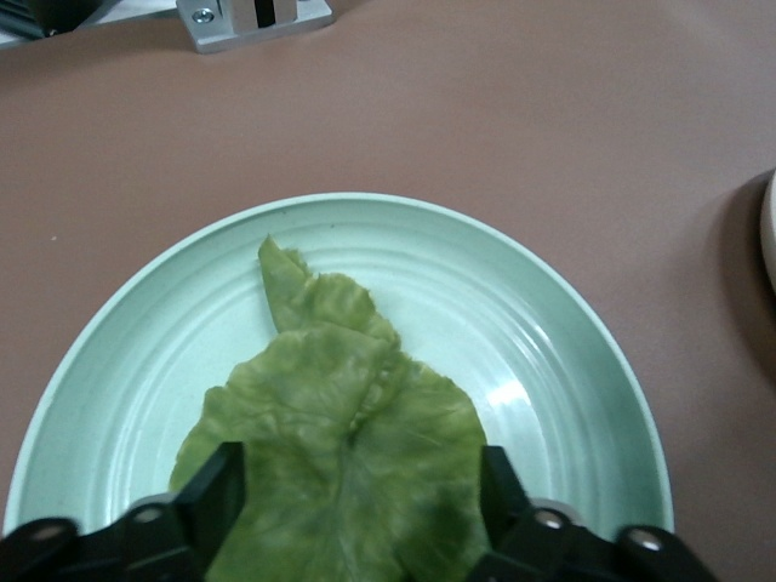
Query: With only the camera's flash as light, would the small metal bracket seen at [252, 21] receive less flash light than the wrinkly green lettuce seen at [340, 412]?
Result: yes
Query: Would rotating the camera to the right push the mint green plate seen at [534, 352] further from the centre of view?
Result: no
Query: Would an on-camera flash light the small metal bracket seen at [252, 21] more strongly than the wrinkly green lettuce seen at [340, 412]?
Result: no
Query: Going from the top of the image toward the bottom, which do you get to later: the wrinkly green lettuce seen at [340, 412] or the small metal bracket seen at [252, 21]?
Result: the wrinkly green lettuce
